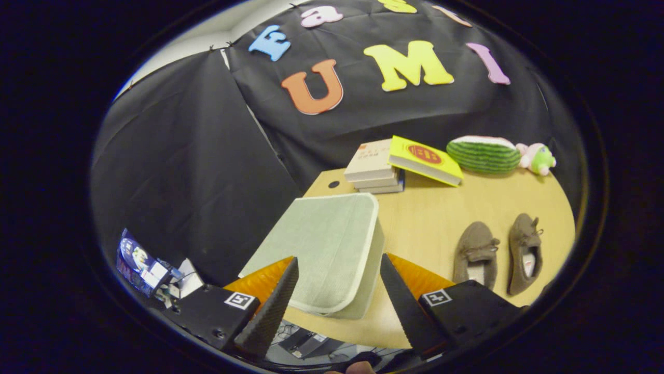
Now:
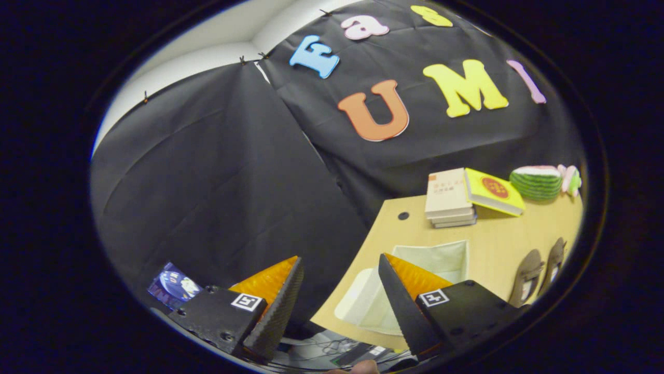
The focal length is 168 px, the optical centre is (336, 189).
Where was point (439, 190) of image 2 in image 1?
[364, 156]
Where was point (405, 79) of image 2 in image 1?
[344, 58]
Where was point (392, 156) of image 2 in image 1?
[326, 129]
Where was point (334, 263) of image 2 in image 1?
hidden
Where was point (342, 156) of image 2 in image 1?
[282, 130]
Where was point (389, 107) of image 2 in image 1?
[326, 83]
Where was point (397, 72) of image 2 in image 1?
[338, 52]
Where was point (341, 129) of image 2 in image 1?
[282, 104]
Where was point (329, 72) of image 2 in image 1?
[279, 55]
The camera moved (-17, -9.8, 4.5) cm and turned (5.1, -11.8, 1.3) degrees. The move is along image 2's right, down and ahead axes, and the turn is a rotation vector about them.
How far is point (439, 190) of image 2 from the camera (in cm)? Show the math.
Match in image 1: (364, 156)
Lens distortion: too large to triangulate
Depth: about 58.4 cm
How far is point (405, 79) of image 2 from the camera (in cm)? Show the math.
Match in image 1: (344, 58)
Lens distortion: too large to triangulate
Depth: about 52.7 cm
